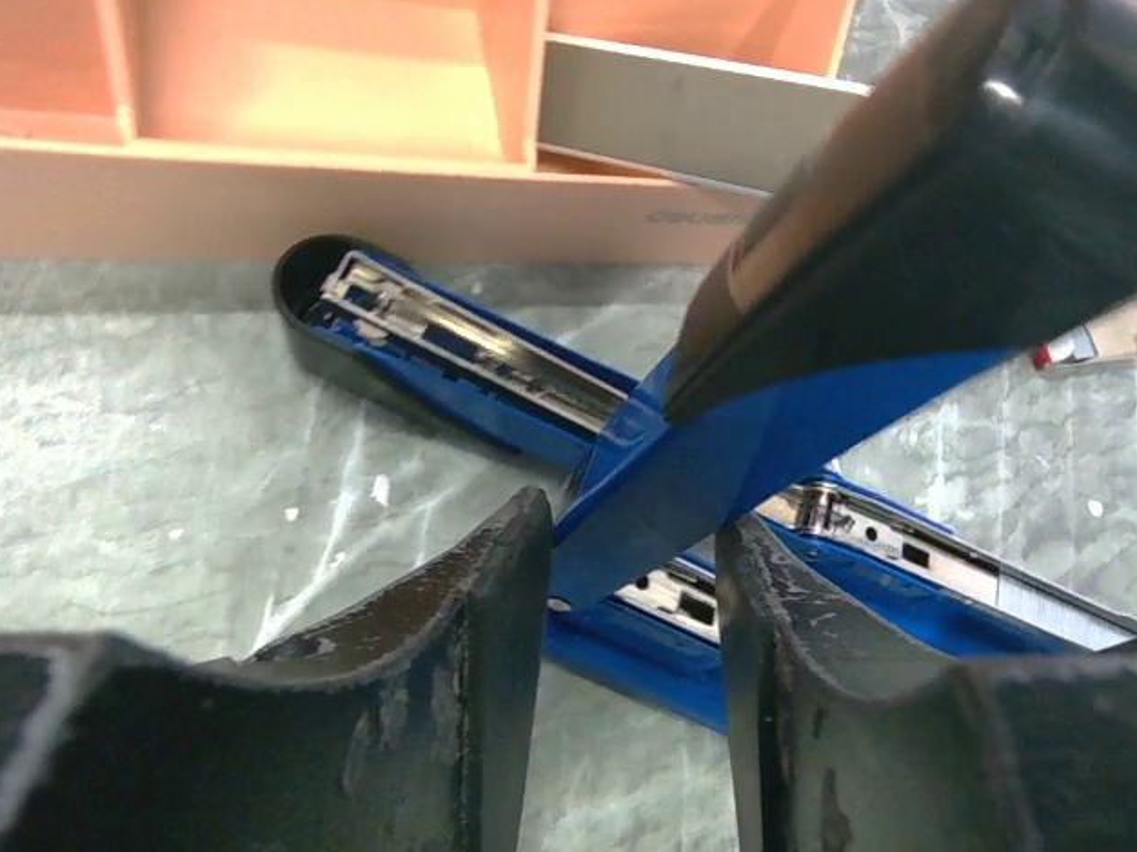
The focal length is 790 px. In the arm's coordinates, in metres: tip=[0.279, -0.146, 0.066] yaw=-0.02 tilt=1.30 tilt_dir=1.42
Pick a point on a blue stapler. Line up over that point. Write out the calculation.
Blue stapler: at (1032, 169)
Spot straight below the gripper: (637, 512)
Offset right in the image: about -0.016 m, ignoring height (the point only appears right of the landing spot because of the viewpoint)
Offset up in the image: about -0.003 m
Image right, in the arm's axes = (cos(yaw), sin(yaw)) = (cos(-0.02), sin(-0.02)) = (1.000, -0.020)
Image up, in the arm's axes = (-sin(yaw), cos(yaw)) = (0.020, 1.000)
Move = offset right * image right + offset up * image up = -0.016 * (1.000, -0.020) + (-0.003) * (0.020, 1.000) = (-0.016, -0.003) m
Goal = tip + move = (0.279, -0.146) + (-0.016, -0.003) = (0.263, -0.149) m
Distance to move = sqrt((-0.016)^2 + (-0.003)^2) = 0.016 m
Lined up before moving (within 0.02 m)? 0.016 < 0.02, so yes
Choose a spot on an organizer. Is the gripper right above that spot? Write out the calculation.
Organizer: at (149, 117)
Spot straight below the gripper: (637, 512)
Offset right in the image: about -0.102 m
Offset up in the image: about 0.078 m
Image right, in the arm's axes = (cos(yaw), sin(yaw)) = (cos(-0.02), sin(-0.02)) = (1.000, -0.020)
Image up, in the arm's axes = (-sin(yaw), cos(yaw)) = (0.020, 1.000)
Move = offset right * image right + offset up * image up = -0.102 * (1.000, -0.020) + 0.078 * (0.020, 1.000) = (-0.100, 0.080) m
Goal = tip + move = (0.279, -0.146) + (-0.100, 0.080) = (0.179, -0.066) m
Distance to move = sqrt((-0.100)^2 + 0.080^2) = 0.128 m
Lined up (within 0.02 m)? 0.128 >= 0.02, so no
